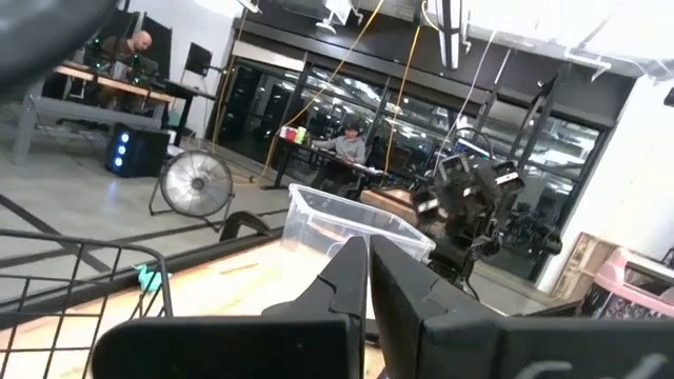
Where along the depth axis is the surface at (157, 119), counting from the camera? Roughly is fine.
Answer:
3.5 meters or so.
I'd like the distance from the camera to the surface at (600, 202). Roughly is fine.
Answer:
Its depth is about 4.1 meters.
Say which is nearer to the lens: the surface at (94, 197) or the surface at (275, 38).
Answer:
The surface at (94, 197) is nearer the lens.
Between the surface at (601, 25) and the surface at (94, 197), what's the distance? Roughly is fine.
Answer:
approx 5.0 meters
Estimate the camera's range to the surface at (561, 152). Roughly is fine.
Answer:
Depth: 4.2 meters.
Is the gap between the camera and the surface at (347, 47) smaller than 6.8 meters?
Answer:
yep
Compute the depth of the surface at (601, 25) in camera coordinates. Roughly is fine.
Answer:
The camera is 3.5 meters from the surface at (601, 25).
